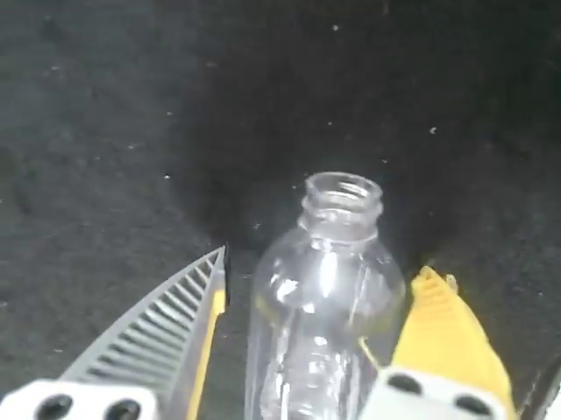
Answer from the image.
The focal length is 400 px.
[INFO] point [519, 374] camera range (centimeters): 15.0
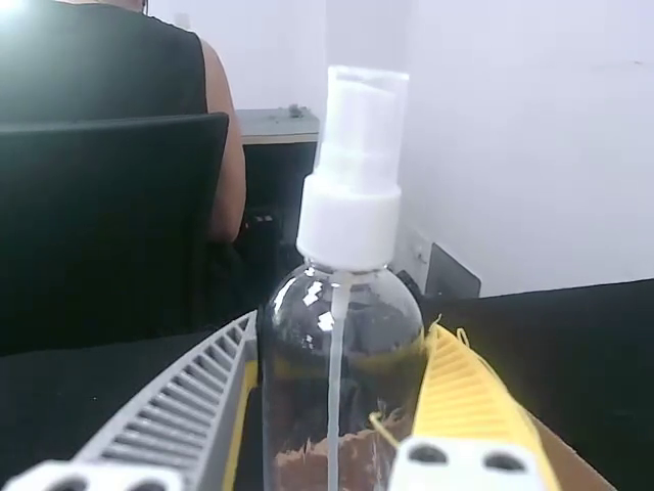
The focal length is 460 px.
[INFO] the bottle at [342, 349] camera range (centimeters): 10.9
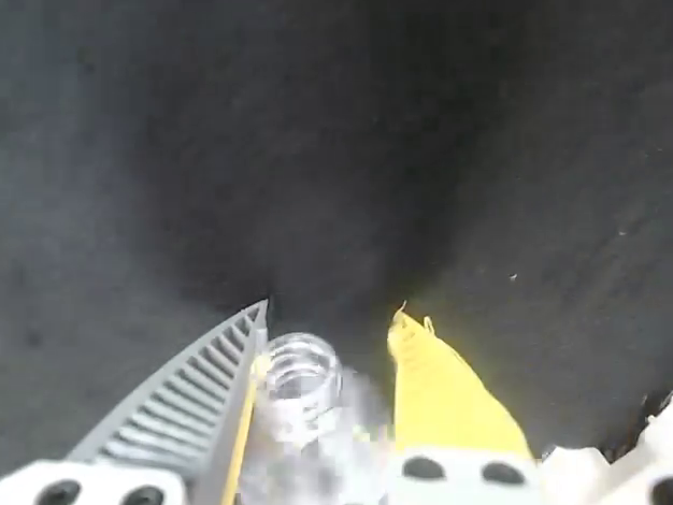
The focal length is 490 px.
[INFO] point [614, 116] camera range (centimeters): 11.5
